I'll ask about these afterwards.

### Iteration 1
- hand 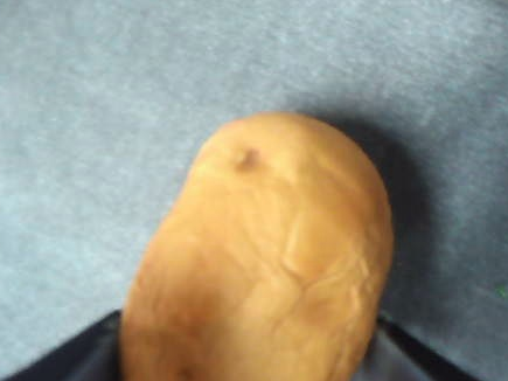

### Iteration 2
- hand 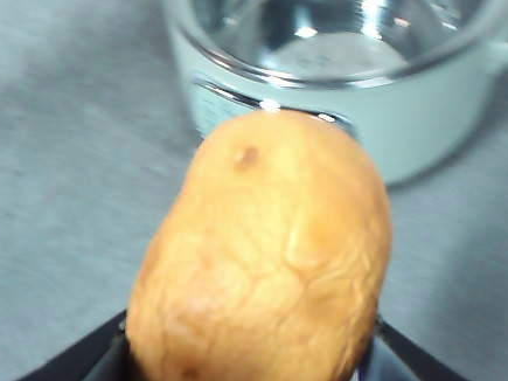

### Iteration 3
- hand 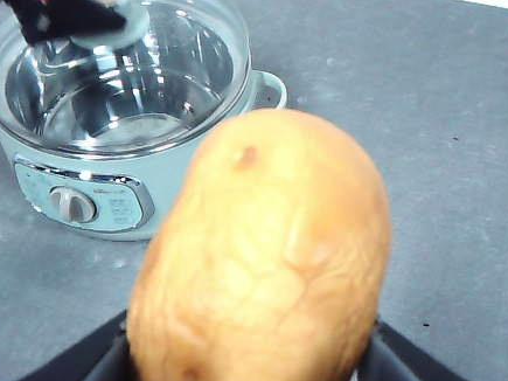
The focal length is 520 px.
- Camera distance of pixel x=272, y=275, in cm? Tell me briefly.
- Measured from the camera, pixel x=272, y=275 is 9.3 centimeters away.
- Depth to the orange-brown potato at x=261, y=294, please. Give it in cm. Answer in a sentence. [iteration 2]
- The image puts the orange-brown potato at x=261, y=294 at a depth of 9.4 centimeters.
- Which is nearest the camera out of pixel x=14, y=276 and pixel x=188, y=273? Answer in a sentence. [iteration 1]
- Out of pixel x=14, y=276 and pixel x=188, y=273, closest to the camera is pixel x=188, y=273.
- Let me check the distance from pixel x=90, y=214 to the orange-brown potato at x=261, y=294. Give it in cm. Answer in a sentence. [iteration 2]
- The actual distance between pixel x=90, y=214 and the orange-brown potato at x=261, y=294 is close to 36.9 centimeters.
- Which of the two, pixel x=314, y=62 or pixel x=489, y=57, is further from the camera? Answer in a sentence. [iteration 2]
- Of pixel x=314, y=62 and pixel x=489, y=57, the more remote from the camera is pixel x=314, y=62.
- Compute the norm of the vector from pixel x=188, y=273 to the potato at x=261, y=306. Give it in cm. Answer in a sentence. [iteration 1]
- The estimated distance from the potato at x=261, y=306 to pixel x=188, y=273 is 1.5 centimeters.
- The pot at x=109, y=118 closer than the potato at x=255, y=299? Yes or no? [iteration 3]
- no
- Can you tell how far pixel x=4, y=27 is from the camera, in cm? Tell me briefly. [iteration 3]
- Judging by eye, pixel x=4, y=27 is 50.5 centimeters from the camera.
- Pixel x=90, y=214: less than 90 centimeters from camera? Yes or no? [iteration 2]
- yes
